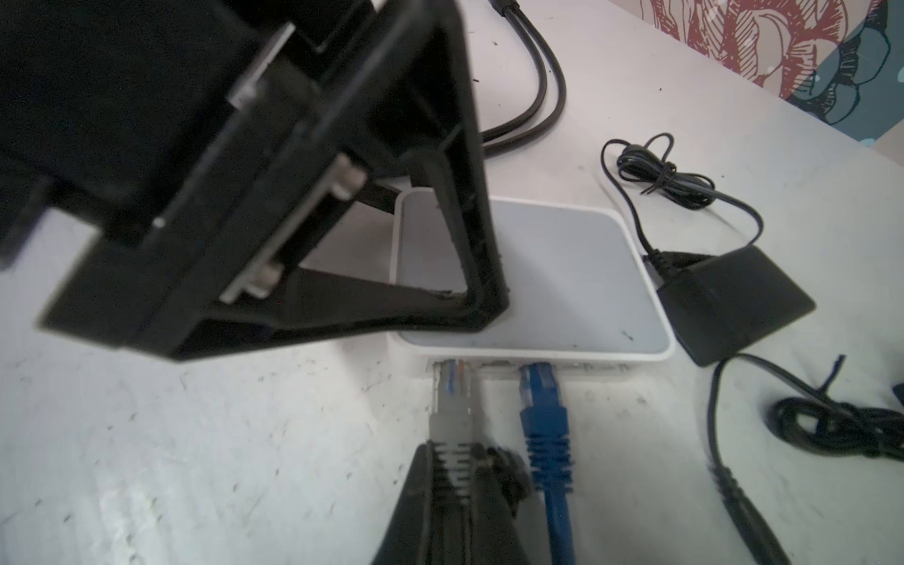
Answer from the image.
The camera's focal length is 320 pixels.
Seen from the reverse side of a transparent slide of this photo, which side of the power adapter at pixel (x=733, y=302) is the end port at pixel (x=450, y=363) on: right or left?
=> right
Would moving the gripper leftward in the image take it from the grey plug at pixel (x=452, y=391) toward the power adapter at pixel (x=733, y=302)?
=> no
